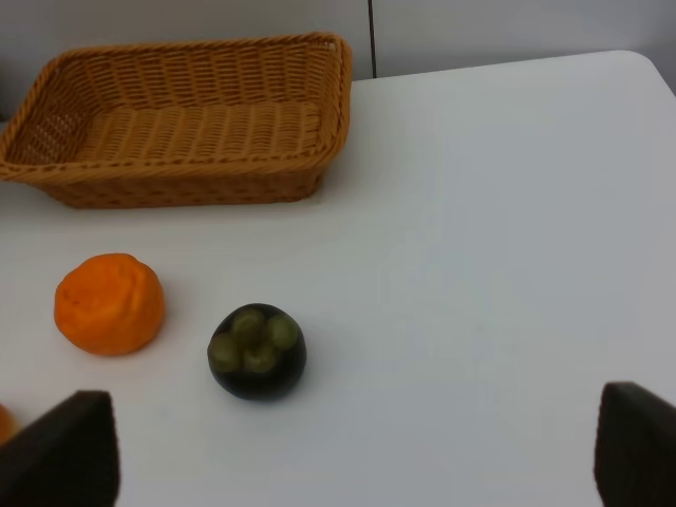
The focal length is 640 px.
Q: lateral offset of the tan basket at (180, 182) from the end effector's fingertips. Report lengths in mm. Answer: 114 left
Lateral offset direction of the mangosteen relative to the TCP: left or right? Answer: left
What distance along the pointing axis separates the jaws from the mangosteen, in mm? Leave out the unit. Answer: 236
How much more forward travel do the fingers need to be level with the tan basket, in mm? Leave out the unit. Answer: 384
